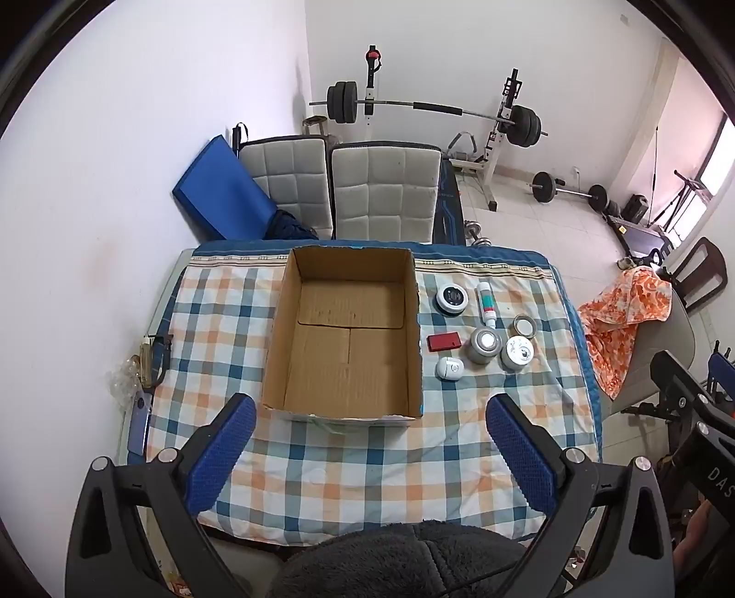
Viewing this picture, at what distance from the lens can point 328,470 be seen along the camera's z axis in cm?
46.4

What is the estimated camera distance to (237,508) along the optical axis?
413 mm

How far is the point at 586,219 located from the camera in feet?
6.86

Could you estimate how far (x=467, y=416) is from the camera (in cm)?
52.1

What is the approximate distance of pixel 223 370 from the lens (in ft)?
1.84

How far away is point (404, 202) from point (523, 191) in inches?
74.85

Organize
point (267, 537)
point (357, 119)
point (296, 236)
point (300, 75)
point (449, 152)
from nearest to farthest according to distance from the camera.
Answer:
point (267, 537), point (296, 236), point (300, 75), point (357, 119), point (449, 152)

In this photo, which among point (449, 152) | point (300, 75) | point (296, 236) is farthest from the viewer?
point (449, 152)

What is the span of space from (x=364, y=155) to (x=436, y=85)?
4.755ft

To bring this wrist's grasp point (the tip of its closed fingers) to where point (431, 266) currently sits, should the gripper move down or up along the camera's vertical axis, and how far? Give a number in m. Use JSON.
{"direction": "up", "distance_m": 0.152}

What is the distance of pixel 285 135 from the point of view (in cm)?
150.0

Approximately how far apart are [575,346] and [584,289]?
1537mm

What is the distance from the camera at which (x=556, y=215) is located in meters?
2.06

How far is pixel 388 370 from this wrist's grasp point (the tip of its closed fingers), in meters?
0.45

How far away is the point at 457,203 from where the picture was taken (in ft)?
5.82

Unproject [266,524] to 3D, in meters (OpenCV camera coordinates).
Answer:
(-0.195, 0.405, 0.400)

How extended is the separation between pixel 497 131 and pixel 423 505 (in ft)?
7.71

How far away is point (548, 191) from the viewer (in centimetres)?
198.8

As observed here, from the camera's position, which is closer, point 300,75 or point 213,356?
point 213,356

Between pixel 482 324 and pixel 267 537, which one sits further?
pixel 482 324

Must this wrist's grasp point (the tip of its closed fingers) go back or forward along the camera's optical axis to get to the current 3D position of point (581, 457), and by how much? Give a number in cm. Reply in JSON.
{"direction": "back", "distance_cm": 6.9}

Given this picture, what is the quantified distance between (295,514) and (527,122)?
2361mm

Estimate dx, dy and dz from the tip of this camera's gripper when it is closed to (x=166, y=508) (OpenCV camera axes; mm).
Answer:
(-52, 16, -86)

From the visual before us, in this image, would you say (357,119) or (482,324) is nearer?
(482,324)

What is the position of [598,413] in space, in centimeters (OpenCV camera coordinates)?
(57.5, 25.5, 49.7)

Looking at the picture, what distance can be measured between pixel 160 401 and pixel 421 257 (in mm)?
760

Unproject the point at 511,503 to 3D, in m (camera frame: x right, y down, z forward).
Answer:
(0.285, 0.385, 0.416)
